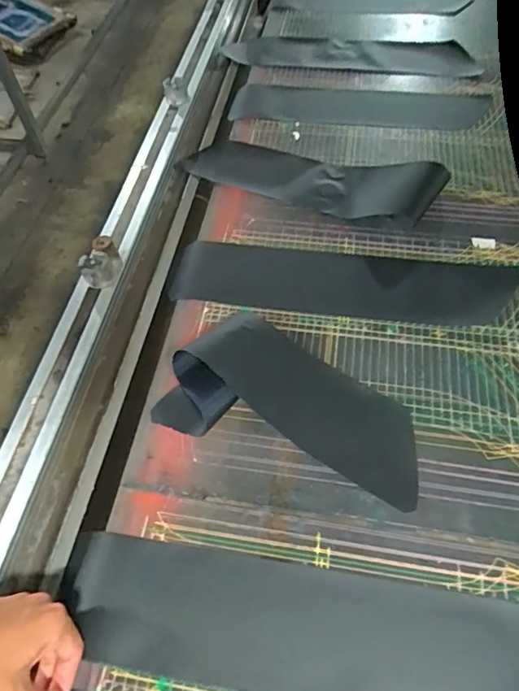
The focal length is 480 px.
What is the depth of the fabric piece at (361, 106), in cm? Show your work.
Edge pixels: (233, 101), (485, 113)
Actual size ≈ 40.6 cm
Size in the image = sqrt((485 - 233)^2 + (113 - 101)^2) = 252 px
Depth = focal length * actual size / size in the image = 480 * 40.6 / 252 = 77.3 cm
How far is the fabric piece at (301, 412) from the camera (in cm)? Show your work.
Edge pixels: (173, 357), (415, 444)
Actual size ≈ 27.5 cm
Size in the image = sqrt((415 - 173)^2 + (444 - 357)^2) = 257 px
Depth = focal length * actual size / size in the image = 480 * 27.5 / 257 = 51.4 cm
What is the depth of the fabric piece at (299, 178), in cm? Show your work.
Edge pixels: (180, 166), (440, 194)
Actual size ≈ 37.4 cm
Size in the image = sqrt((440 - 180)^2 + (194 - 166)^2) = 262 px
Depth = focal length * actual size / size in the image = 480 * 37.4 / 262 = 68.5 cm
